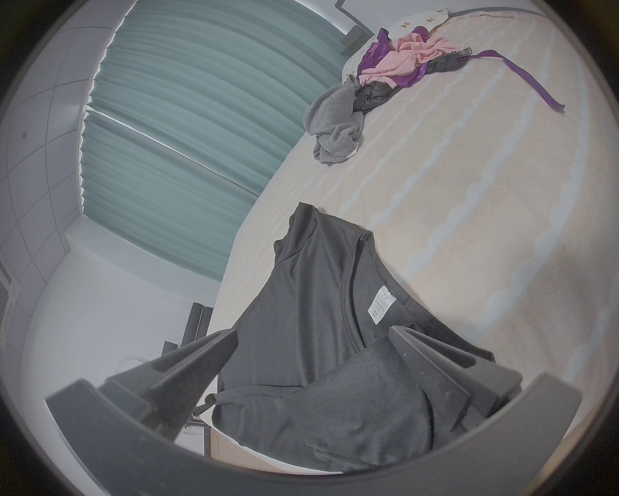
Does the spot at pixel column 306, row 190 fall at a range of less than 30 centimeters from the camera? True or false? False
Length of the straight line joining the spot at pixel column 395, row 227 and the spot at pixel column 340, row 143? 23 centimeters
Is the spot at pixel column 435, row 224 nearer to the camera than the spot at pixel column 284, row 232, or the other way round? The spot at pixel column 435, row 224
How far back from the lens is the spot at pixel column 160, row 241? 182 centimeters
If you stretched a string from the spot at pixel column 160, row 241 straight to the spot at pixel column 284, row 232, how long would it be? 241 centimeters
From the camera's point of view, is the spot at pixel column 367, row 180 or the spot at pixel column 395, row 227 farther away? The spot at pixel column 367, row 180
